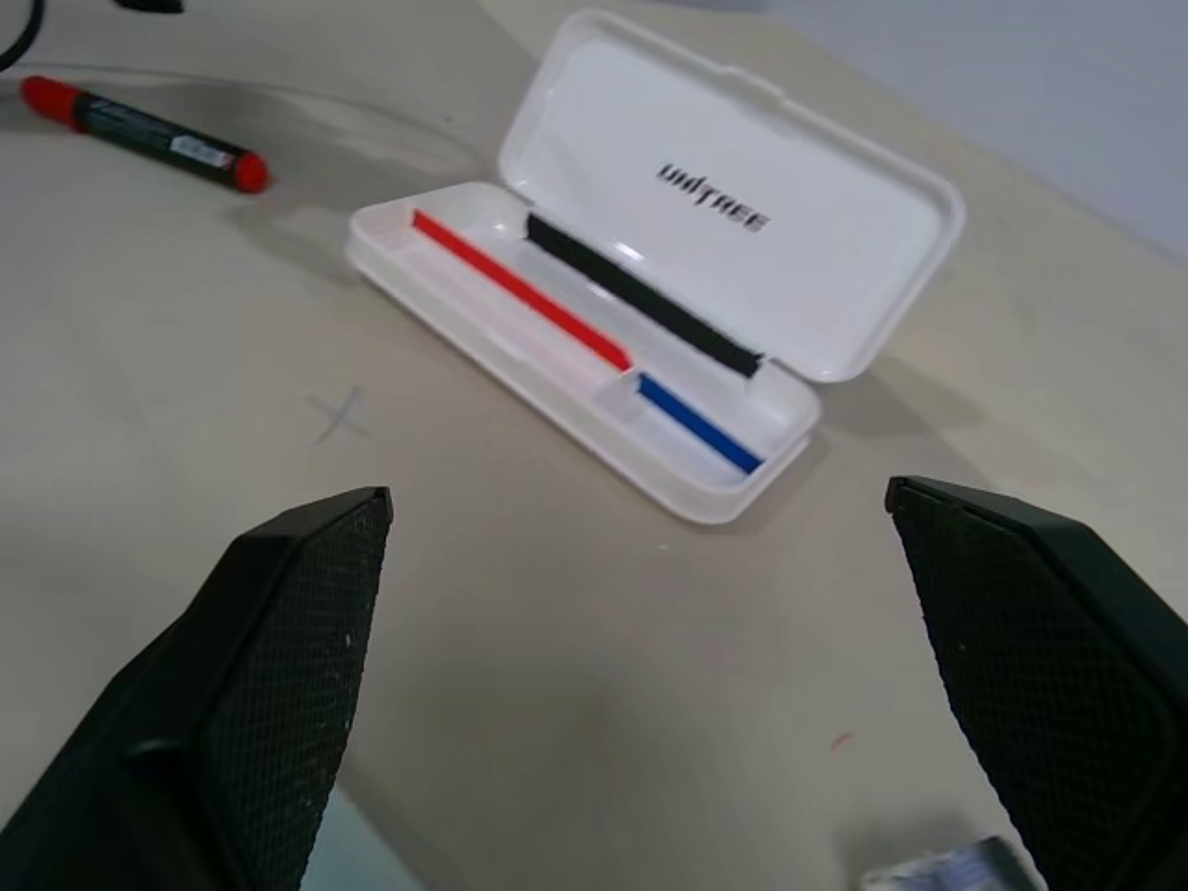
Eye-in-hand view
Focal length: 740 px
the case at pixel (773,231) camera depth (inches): 11.2
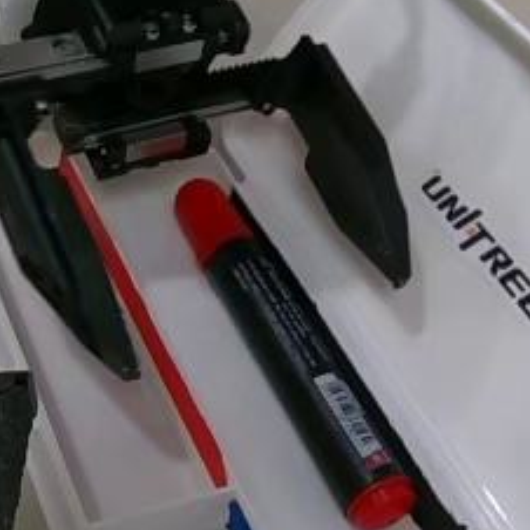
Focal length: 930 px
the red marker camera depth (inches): 8.6
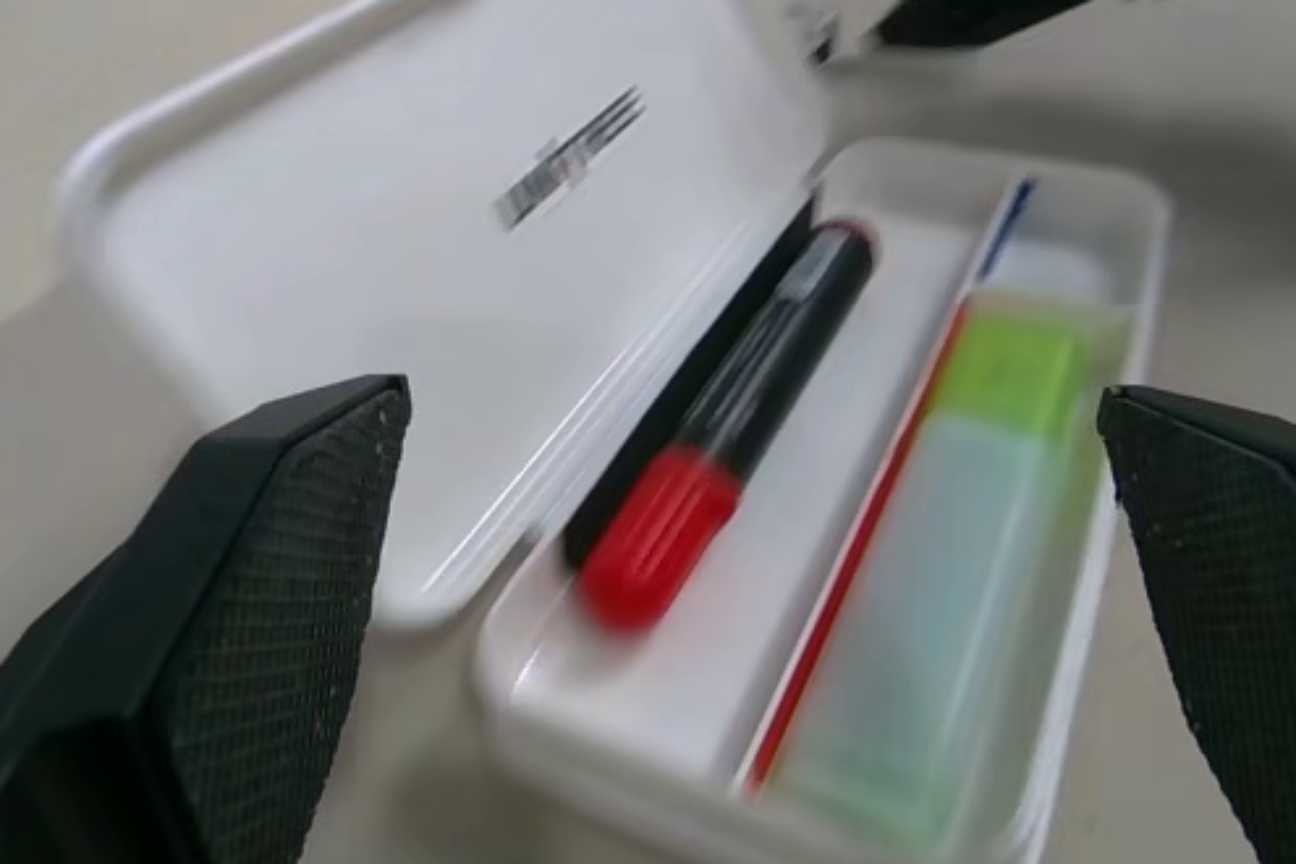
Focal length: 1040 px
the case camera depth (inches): 8.0
